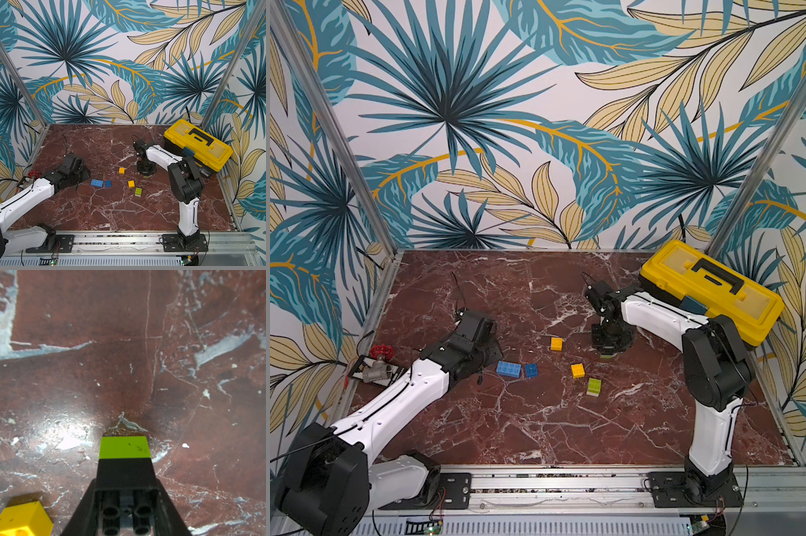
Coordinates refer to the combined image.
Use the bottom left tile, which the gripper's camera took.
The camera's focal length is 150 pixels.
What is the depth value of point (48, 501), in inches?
5.0in or so.
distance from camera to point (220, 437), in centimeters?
11.7cm from the camera.
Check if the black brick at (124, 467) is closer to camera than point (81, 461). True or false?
true
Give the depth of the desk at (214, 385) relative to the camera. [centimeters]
About 10.1cm from the camera.
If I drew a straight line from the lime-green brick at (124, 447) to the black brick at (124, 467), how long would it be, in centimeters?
My estimate is 1.5cm.
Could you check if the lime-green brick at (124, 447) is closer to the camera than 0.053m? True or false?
false
